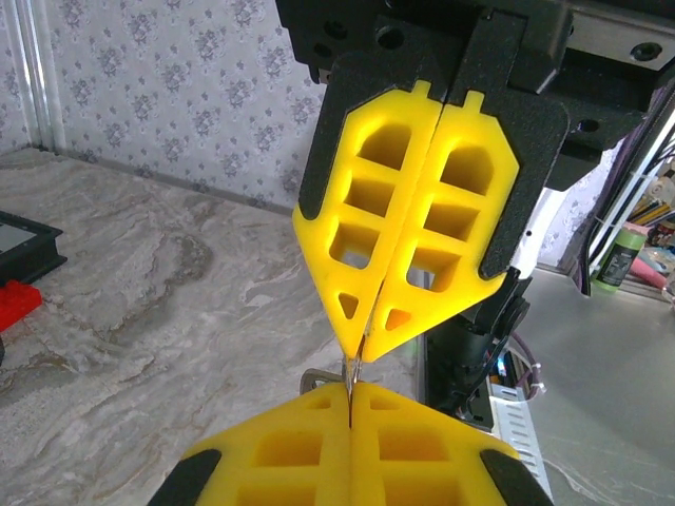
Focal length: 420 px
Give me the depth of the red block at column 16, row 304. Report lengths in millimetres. Its depth is about 407 millimetres.
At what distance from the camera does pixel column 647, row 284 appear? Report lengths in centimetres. About 78.9 centimetres.
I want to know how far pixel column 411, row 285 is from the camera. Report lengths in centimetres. It's roughly 9.6 centimetres from the lens.
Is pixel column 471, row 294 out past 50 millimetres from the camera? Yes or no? yes
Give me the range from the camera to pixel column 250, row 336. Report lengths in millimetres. Around 463 millimetres.
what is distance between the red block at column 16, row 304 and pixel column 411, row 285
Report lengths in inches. About 18.2 inches, straight-line.
